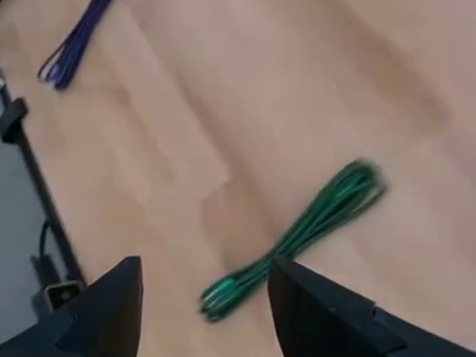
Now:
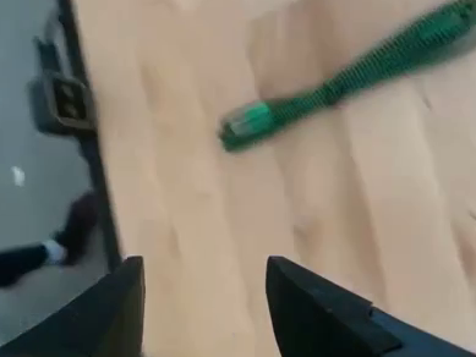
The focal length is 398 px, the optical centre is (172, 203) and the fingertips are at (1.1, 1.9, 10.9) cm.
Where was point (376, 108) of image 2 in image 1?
[321, 258]
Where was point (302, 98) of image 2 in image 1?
[257, 263]
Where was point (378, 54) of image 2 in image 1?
[307, 216]
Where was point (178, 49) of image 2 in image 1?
[149, 239]
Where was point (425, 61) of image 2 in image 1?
[344, 215]
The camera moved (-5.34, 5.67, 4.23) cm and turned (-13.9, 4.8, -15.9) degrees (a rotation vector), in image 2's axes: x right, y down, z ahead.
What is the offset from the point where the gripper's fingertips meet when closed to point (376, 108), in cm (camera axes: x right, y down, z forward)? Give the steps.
Match in image 1: (321, 258)
Lens distortion: small
With the camera's turn undone = (321, 258) rotated by (13.9, -4.8, 15.9) degrees = (276, 195)
Parallax in x = 276 - 376 = -100 px
Pixels from centre = 276 - 172 = 104 px
Depth = (focal length * move right - pixels from centre * move ahead) / parallax = (398 * (-5.34) - 104 * 4.23) / (-100) = (-2125.32 - 439.92) / (-100) = -2565.24 / (-100) = 25.7 cm
Right of the camera = (x - centre x) * depth / focal length = (376 - 172) * 25.7 / 398 = 13.2 cm
Down from the camera = (y - centre y) * depth / focal length = (108 - 203) * 25.7 / 398 = -6.1 cm
Offset = (right, down, depth) - fingertips = (13.2, -6.1, 25.7) - (1.1, 1.9, 10.9) = (12.1, -8.0, 14.8) cm
Between the fingers? no
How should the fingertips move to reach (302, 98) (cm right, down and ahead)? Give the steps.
Match in image 1: (257, 263)
Lens distortion: small
With the camera's turn undone = (257, 263) rotated by (13.9, -4.8, 15.9) degrees = (216, 183)
Parallax in x = 216 - 302 = -86 px
Pixels from centre = 216 - 172 = 44 px
Depth = (focal length * move right - pixels from centre * move ahead) / parallax = (398 * (-5.34) - 44 * 4.23) / (-86) = (-2125.32 - 186.12) / (-86) = -2311.44 / (-86) = 26.9 cm
Right of the camera = (x - centre x) * depth / focal length = (302 - 172) * 26.9 / 398 = 8.8 cm
Down from the camera = (y - centre y) * depth / focal length = (98 - 203) * 26.9 / 398 = -7.1 cm
Offset = (right, down, depth) - fingertips = (8.8, -7.1, 26.9) - (1.1, 1.9, 10.9) = (7.7, -9.0, 16.0) cm
Between the fingers? no
